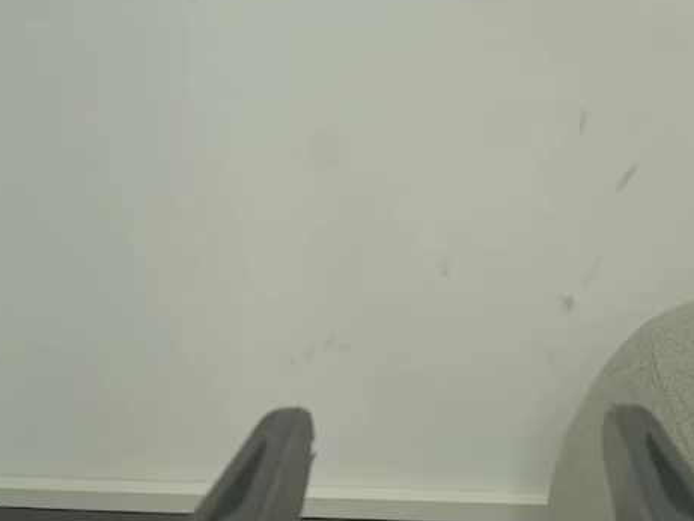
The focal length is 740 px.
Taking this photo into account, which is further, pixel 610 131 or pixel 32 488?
pixel 32 488

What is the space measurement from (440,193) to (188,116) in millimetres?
169

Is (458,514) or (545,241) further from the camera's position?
(458,514)

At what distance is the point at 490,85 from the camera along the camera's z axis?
47.5 cm

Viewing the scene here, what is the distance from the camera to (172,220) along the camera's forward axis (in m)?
0.554

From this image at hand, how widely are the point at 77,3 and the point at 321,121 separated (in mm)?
159

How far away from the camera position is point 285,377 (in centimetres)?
58.4

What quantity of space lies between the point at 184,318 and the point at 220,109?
6.22 inches

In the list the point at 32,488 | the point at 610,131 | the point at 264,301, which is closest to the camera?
the point at 610,131

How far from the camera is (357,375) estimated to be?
571 mm

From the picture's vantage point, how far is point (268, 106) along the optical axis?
511 millimetres

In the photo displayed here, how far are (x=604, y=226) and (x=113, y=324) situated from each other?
37.1 centimetres

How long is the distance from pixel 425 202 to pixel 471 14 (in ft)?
0.387

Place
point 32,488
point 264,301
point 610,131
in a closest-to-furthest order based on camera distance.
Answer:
point 610,131 < point 264,301 < point 32,488

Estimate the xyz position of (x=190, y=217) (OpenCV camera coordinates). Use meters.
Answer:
(-0.105, -0.027, 0.550)

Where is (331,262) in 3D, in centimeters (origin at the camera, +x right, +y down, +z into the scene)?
(-1.0, 0.2, 54.1)

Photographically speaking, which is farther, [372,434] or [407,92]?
[372,434]

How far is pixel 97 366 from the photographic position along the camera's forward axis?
24.14 inches

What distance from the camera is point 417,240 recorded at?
521 millimetres

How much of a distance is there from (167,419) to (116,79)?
0.260 meters

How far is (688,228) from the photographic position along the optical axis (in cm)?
47.7

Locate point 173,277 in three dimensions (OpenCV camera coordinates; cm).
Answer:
(-12.3, 1.5, 57.0)

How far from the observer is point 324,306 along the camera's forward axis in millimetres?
555
